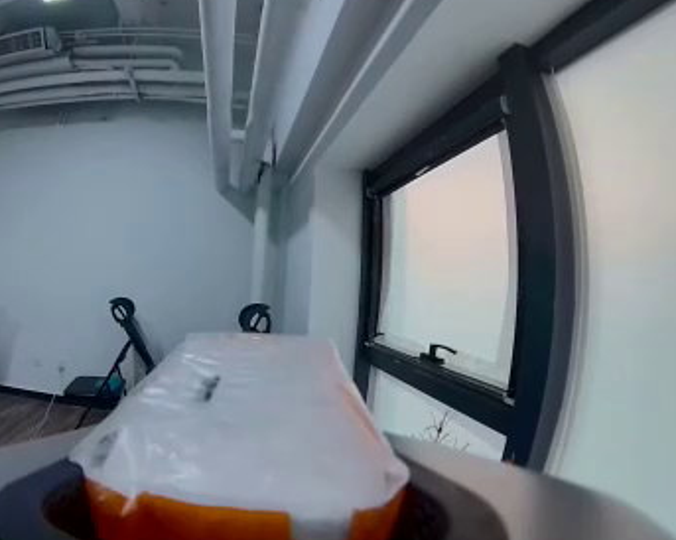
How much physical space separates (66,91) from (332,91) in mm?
2263

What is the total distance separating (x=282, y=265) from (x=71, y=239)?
6.028ft

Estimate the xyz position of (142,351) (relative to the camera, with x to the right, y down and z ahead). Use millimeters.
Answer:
(-1172, 513, 1517)

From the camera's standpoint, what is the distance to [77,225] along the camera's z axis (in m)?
1.86

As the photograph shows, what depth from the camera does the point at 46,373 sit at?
168.8 centimetres

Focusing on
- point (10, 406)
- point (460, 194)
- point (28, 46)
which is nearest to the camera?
point (460, 194)

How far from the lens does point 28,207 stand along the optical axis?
1678 millimetres

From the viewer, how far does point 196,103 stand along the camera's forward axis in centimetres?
228.8

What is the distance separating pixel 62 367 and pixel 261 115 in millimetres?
2582

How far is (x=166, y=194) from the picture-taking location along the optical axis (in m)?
2.16

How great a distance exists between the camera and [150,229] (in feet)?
6.89

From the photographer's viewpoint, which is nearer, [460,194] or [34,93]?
[460,194]

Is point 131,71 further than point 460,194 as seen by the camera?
Yes

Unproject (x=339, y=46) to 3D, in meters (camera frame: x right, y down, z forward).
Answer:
(0.050, -0.790, 0.947)

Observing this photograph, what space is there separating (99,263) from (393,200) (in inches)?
89.14

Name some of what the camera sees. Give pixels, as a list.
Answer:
- tissue pack [245,472]

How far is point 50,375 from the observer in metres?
1.70

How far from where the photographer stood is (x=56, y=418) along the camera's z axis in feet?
4.88
